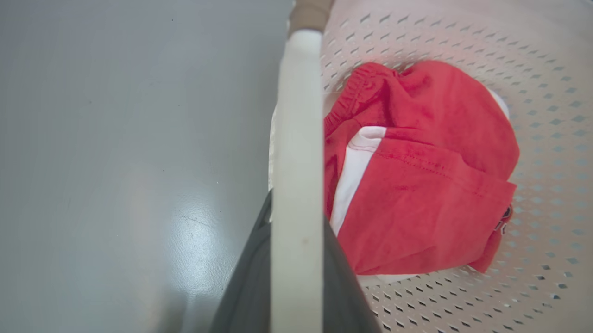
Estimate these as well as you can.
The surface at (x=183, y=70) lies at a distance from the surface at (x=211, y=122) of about 3.2 inches.
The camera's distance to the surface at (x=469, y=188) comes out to 7.1 inches.
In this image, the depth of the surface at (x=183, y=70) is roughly 12.2 inches.
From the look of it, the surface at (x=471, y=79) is 7.7 inches from the camera.
